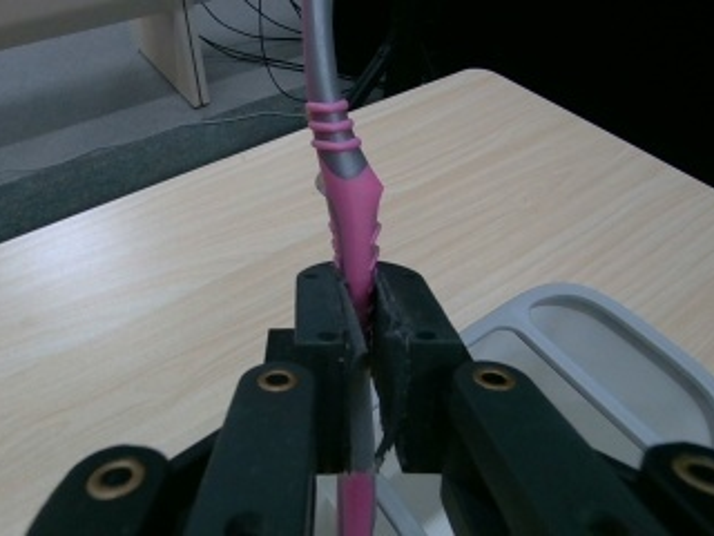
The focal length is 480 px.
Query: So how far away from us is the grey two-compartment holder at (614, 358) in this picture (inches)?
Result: Maybe 7.2 inches.
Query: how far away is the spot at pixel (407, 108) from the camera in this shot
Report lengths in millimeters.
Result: Depth: 478 millimeters.
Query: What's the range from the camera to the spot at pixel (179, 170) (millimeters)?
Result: The depth is 1395 millimeters.
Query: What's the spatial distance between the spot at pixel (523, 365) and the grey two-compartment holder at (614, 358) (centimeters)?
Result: Approximately 3.3 centimeters.
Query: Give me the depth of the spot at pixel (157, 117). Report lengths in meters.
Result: Around 1.564 meters.
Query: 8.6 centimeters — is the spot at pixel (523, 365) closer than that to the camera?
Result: No
